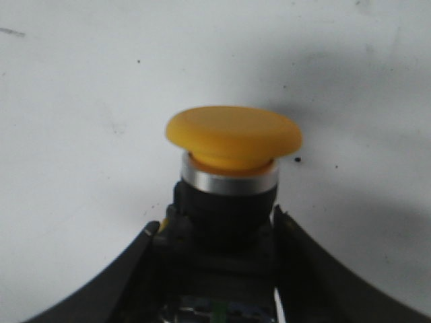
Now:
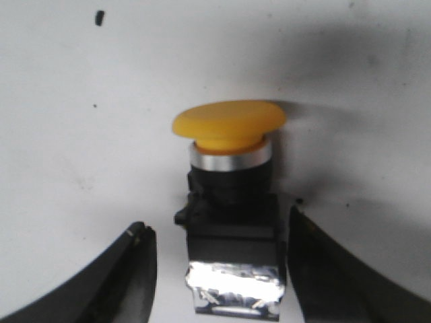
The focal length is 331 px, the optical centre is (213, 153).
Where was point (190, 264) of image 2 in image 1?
moved
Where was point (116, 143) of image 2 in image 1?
[150, 96]
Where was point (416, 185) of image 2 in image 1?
[392, 155]
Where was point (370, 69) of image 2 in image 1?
[367, 56]
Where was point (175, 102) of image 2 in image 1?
[205, 66]
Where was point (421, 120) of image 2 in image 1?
[402, 101]
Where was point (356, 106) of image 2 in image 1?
[352, 85]
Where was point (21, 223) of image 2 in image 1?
[55, 158]
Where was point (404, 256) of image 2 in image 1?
[376, 215]
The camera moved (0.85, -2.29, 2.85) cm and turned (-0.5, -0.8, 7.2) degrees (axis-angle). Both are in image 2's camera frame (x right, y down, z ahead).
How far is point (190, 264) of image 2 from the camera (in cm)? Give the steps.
Same point in image 1: it moved, so can't triangulate
Depth ≈ 11.9 cm
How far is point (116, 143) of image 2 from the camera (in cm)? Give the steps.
Same point in image 1: (150, 96)
Lens distortion: small
Without the rotation = (150, 96) rotated by (0.5, 0.8, -7.2) degrees = (148, 101)
Disparity in y = 101 − 143 = -42 px
Pixels from centre = 101 − 153 = -52 px
Depth = (focal length × move down − pixels from centre × move ahead) / disparity = (331 × (-2.29) − (-52) × 2.85) / (-42) = (-757.99 − (-148.2)) / (-42) = -609.79 / (-42) = 14.5 cm
